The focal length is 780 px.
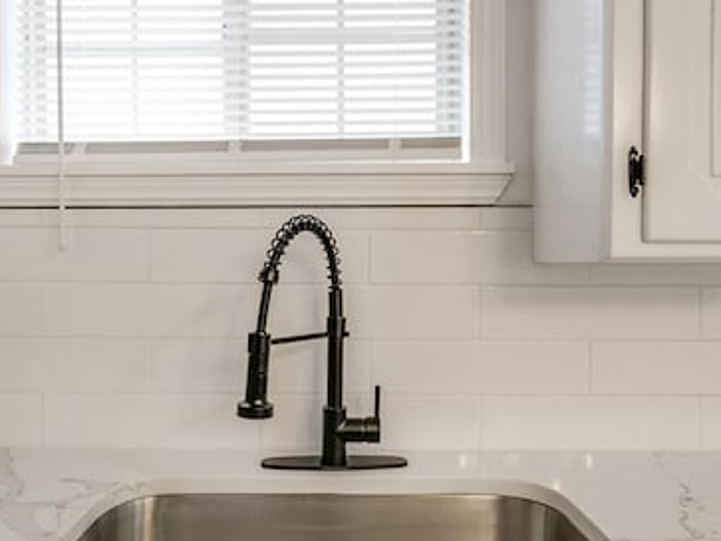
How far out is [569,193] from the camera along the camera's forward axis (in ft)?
4.02

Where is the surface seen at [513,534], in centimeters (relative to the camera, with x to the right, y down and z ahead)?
(24, 41, 123)

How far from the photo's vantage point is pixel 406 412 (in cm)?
140

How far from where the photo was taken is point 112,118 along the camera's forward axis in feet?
4.86

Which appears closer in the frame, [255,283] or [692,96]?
[692,96]

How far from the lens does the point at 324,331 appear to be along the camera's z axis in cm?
139

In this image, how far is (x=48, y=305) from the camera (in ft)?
4.52

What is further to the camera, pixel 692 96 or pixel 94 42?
pixel 94 42

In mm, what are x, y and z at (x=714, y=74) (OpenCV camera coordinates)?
(470, -261, 1071)

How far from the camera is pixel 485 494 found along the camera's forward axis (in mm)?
1248

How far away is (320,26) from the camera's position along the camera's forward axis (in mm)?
1502

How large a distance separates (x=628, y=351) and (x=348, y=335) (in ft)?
1.68

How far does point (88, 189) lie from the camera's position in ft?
4.52

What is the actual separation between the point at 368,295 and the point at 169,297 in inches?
14.2

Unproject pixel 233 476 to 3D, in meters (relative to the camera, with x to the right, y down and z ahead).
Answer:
(-0.21, 0.33, 1.25)

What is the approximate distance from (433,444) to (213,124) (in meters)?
0.73

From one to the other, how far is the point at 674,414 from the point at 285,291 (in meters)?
0.73

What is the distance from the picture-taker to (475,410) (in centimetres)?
141

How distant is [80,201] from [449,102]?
720 millimetres

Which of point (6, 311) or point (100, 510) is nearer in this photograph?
point (100, 510)

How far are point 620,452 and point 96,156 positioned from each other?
1.11 metres
